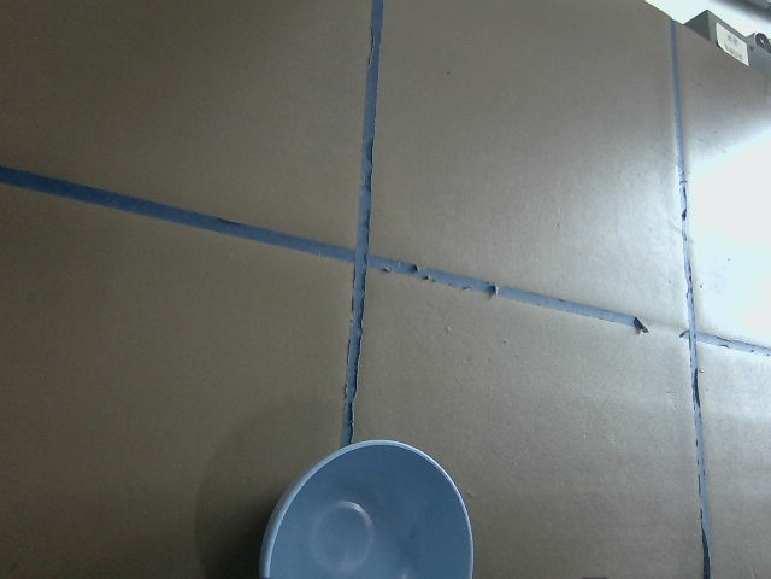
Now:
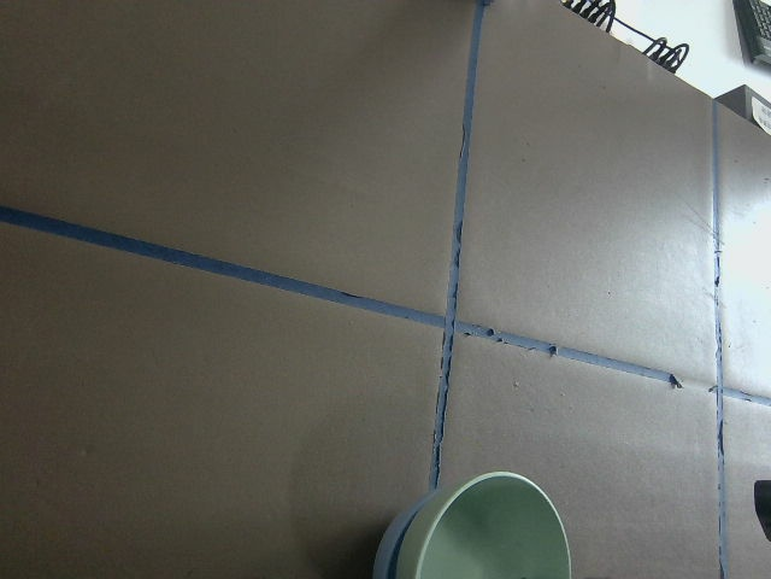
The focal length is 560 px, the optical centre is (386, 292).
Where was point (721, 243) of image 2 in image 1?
[686, 172]
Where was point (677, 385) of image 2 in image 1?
[643, 329]
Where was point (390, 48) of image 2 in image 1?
out of view
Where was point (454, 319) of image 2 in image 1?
[367, 252]
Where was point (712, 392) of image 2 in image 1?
[684, 338]
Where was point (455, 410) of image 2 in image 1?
[372, 360]
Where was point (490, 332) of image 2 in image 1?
[414, 268]
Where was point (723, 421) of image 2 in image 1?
[698, 370]
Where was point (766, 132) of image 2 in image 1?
[733, 57]
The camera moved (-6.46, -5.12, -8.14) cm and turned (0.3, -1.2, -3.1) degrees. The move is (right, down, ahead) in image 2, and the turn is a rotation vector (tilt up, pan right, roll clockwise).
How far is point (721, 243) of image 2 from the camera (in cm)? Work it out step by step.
Match in image 1: (686, 172)
Lens distortion: small
Without the rotation = (686, 172) rotated by (-0.3, 1.2, 3.1) degrees = (707, 191)
Parallax in y = 191 - 243 = -52 px
Pixels from centre = 191 - 292 = -101 px
Depth = (focal length × move down - pixels from centre × move ahead) / parallax = (560 × (-5.12) - (-101) × (-8.14)) / (-52) = (-2867.2 - 822.14) / (-52) = -3689.34 / (-52) = 70.9 cm
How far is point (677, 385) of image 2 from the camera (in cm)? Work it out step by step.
Match in image 1: (643, 329)
Lens distortion: small
Without the rotation = (643, 329) rotated by (-0.3, 1.2, 3.1) degrees = (655, 347)
Parallax in y = 347 - 385 = -38 px
Pixels from centre = 347 - 292 = 55 px
Depth = (focal length × move down - pixels from centre × move ahead) / parallax = (560 × (-5.12) - 55 × (-8.14)) / (-38) = (-2867.2 - (-447.7)) / (-38) = -2419.5 / (-38) = 63.7 cm
